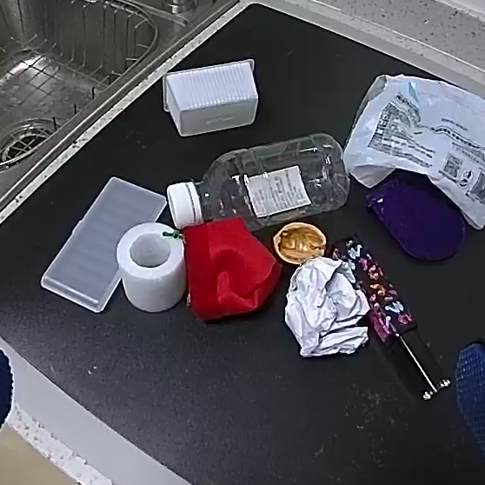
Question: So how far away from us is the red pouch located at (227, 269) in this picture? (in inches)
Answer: 13.0 inches

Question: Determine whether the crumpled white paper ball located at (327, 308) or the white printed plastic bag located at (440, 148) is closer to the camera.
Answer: the crumpled white paper ball

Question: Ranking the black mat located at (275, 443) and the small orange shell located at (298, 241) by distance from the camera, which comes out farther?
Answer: the small orange shell

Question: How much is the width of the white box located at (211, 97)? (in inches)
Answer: 3.0 inches

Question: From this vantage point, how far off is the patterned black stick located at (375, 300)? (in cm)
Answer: 34.1 centimetres

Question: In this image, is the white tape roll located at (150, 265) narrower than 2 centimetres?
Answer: no

